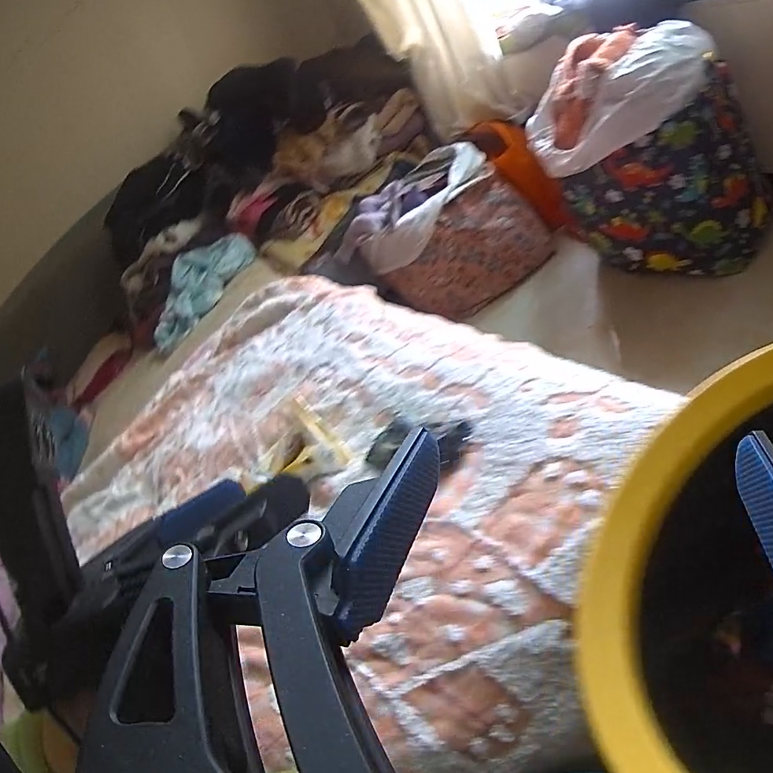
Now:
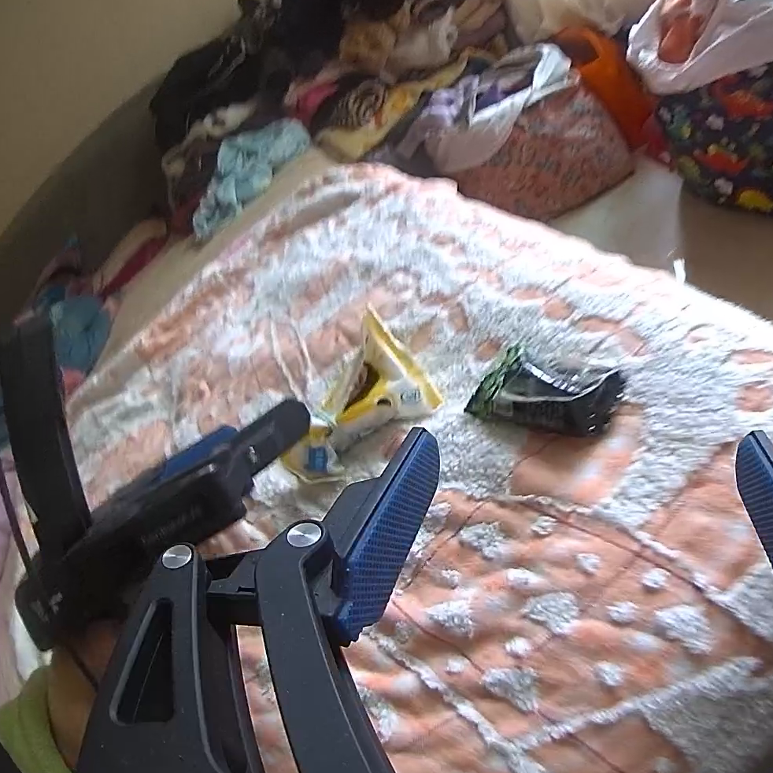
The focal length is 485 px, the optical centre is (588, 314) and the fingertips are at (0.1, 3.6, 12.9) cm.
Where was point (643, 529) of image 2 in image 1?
[477, 528]
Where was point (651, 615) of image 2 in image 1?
[481, 589]
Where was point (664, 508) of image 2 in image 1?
[493, 512]
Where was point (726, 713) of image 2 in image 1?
[549, 667]
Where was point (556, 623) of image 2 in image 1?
[418, 599]
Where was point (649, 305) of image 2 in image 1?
[496, 370]
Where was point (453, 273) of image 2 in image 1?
[359, 363]
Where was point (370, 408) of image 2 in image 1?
[299, 467]
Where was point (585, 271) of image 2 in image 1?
[455, 350]
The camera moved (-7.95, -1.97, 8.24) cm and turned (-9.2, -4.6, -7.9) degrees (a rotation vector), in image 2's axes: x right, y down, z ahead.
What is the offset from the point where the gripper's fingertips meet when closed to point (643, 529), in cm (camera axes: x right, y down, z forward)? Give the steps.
In image 1: (477, 528)
Lens distortion: too large to triangulate
Depth by eye: about 19.2 cm
Right of the camera: about 2.4 cm
Down from the camera: about 9.2 cm
From the fingertips = (right, down, depth) - fingertips = (2.4, 9.2, 19.2) - (0.1, 3.6, 12.9) = (2.3, 5.6, 6.3) cm
Between the fingers? no
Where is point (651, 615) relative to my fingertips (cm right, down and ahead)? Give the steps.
In image 1: (481, 589)
Lens distortion: too large to triangulate
Depth by eye: about 16.3 cm
Right of the camera: about 2.5 cm
Down from the camera: about 11.9 cm
From the fingertips = (right, down, depth) - fingertips = (2.5, 11.9, 16.3) - (0.1, 3.6, 12.9) = (2.4, 8.3, 3.4) cm
Between the fingers? no
